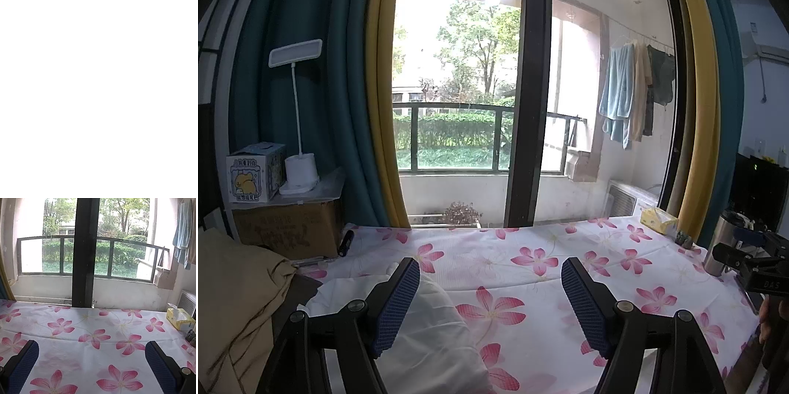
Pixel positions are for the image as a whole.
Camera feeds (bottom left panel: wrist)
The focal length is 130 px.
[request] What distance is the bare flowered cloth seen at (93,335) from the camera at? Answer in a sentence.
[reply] The bare flowered cloth seen at (93,335) has a depth from the camera of 16.8 inches.
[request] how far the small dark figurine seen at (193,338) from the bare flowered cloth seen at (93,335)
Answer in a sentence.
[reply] The segment joining the small dark figurine seen at (193,338) and the bare flowered cloth seen at (93,335) has a length of 14.1 inches.
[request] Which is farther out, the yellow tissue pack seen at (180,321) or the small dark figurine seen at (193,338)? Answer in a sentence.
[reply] Of the yellow tissue pack seen at (180,321) and the small dark figurine seen at (193,338), the camera is farther from the yellow tissue pack.
